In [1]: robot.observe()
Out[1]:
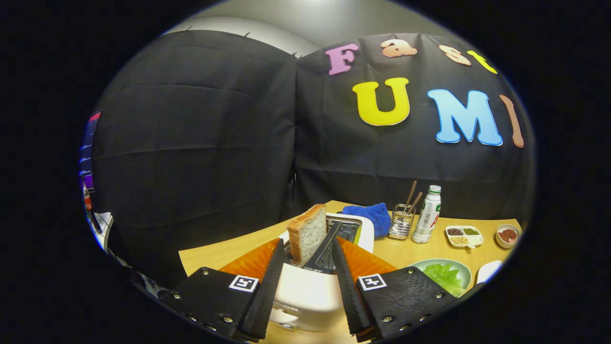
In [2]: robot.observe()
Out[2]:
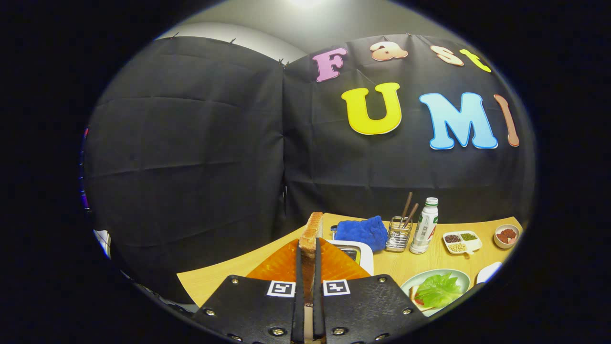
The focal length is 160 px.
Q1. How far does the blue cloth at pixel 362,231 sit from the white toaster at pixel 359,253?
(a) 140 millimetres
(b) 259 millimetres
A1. (b) 259 millimetres

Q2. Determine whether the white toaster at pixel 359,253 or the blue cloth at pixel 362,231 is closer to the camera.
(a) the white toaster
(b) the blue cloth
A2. (a) the white toaster

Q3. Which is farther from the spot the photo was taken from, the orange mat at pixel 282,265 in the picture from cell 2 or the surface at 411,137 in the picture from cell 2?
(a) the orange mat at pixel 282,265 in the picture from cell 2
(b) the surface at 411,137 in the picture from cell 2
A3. (b) the surface at 411,137 in the picture from cell 2

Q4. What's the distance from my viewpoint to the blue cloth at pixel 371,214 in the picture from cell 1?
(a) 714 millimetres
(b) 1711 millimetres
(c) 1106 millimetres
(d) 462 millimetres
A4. (d) 462 millimetres

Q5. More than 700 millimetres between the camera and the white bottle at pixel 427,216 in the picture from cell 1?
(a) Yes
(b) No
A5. (b) No

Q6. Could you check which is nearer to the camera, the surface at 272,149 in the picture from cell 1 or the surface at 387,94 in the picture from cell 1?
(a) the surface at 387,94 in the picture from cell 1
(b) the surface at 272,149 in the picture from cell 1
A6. (a) the surface at 387,94 in the picture from cell 1

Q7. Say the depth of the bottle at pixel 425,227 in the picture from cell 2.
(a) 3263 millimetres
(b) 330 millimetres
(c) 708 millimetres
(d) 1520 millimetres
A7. (b) 330 millimetres

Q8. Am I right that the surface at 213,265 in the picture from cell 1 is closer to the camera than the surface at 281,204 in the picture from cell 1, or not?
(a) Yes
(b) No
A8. (a) Yes

